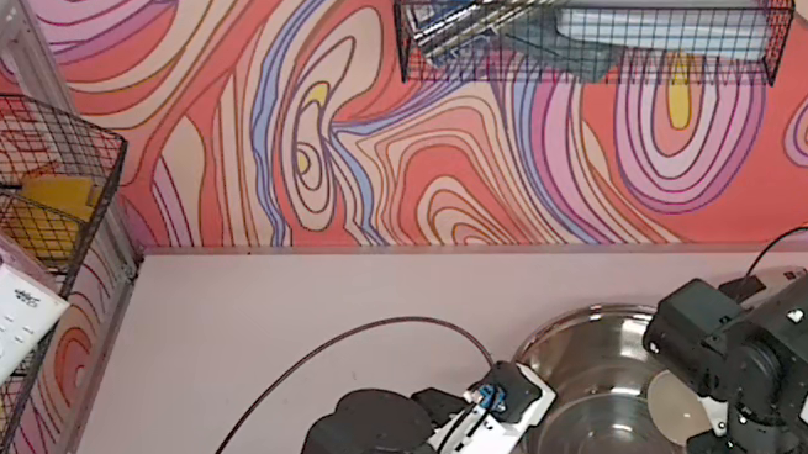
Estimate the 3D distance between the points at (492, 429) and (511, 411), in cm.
1.7
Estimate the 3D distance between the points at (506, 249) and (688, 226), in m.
0.254
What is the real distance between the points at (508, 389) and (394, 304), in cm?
70.9
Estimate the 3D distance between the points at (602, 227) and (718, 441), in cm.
59.4
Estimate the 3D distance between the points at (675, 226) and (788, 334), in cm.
73.4
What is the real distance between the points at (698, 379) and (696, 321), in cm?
4.3
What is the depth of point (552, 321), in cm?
99.0
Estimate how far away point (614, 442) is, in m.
1.046
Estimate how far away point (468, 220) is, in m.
1.235
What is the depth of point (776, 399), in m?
0.563
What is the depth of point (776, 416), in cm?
56.7
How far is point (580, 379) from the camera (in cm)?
100.9
